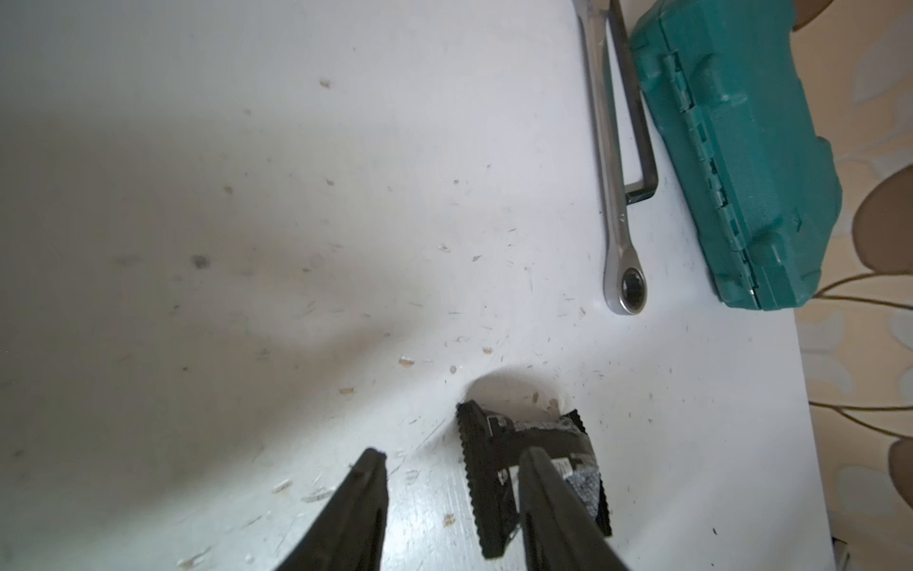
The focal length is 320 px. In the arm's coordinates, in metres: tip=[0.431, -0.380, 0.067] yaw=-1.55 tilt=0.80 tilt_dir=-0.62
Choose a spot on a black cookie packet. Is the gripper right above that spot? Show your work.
Black cookie packet: at (496, 437)
Where the gripper would land: (398, 426)
Gap right in the image ≈ 0.036 m
Gap up in the image ≈ -0.005 m
Image right, in the arm's axes = (cos(yaw), sin(yaw)) = (cos(-1.55), sin(-1.55)) = (0.021, -1.000)
Image up, in the arm's axes = (-sin(yaw), cos(yaw)) = (1.000, 0.021)
Move = gap right · image right + gap up · image up = 0.036 · (0.021, -1.000) + (-0.005) · (1.000, 0.021) = (-0.004, -0.036) m
New position = tip + move = (0.431, -0.380) + (-0.004, -0.036) = (0.427, -0.416) m
Distance to move = √((-0.004)² + (-0.036)²) = 0.036 m
Lined up (within 0.02 m)? 0.036 ≥ 0.02, so no
